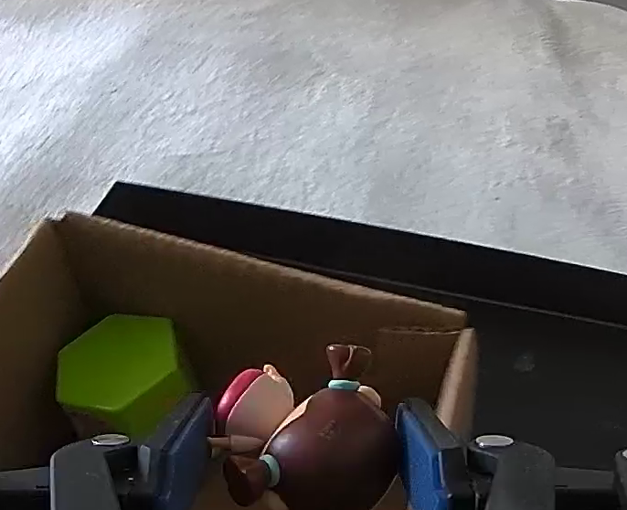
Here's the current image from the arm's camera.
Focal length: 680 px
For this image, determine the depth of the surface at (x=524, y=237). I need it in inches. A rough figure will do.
15
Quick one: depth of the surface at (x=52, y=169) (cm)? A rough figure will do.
42
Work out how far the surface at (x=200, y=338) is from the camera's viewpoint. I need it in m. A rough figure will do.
0.25
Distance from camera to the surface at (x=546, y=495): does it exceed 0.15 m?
nope
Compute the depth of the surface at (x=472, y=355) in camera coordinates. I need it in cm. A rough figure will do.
20
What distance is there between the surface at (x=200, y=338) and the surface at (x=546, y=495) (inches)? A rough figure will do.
7
